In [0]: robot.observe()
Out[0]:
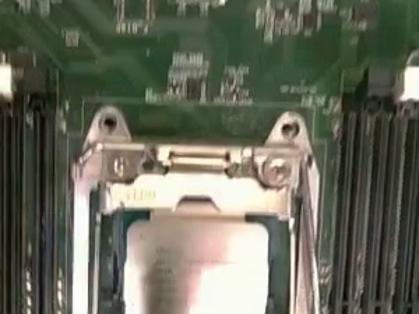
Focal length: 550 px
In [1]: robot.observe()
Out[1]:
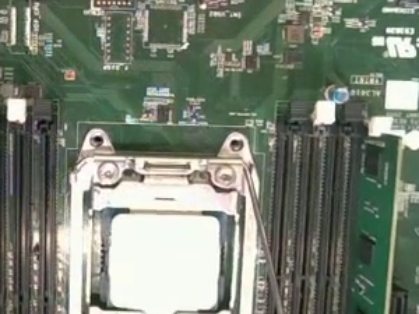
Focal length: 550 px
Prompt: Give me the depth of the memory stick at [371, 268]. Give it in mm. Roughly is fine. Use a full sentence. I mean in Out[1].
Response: From the lens, the memory stick at [371, 268] is about 222 millimeters away.

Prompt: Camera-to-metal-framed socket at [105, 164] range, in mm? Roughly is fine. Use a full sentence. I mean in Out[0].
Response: The camera is separated from the metal-framed socket at [105, 164] by 168 millimeters.

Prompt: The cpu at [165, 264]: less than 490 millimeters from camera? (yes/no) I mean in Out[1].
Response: Yes

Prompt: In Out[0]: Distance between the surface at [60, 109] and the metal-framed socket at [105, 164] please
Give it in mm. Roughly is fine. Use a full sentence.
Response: The distance separating the surface at [60, 109] and the metal-framed socket at [105, 164] is roughly 22 millimeters.

